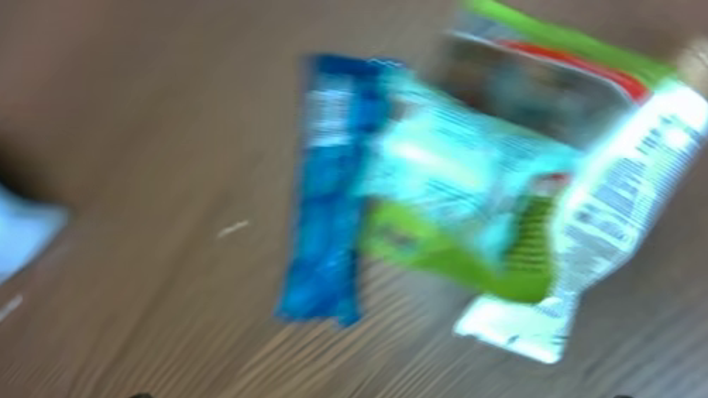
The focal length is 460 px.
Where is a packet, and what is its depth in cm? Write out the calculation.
Position in the image: (347, 107)
Edge pixels: (319, 317), (352, 58)
Apparent span = sqrt((352 - 319)**2 + (317 - 58)**2) = 261 px
Actual span ~ 18.5 cm
Distance from the camera = focal length * actual span / apparent span = 460 * 18.5 / 261 = 32.6 cm
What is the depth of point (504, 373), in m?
0.333
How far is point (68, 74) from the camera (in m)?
0.396
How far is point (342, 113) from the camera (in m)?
0.307
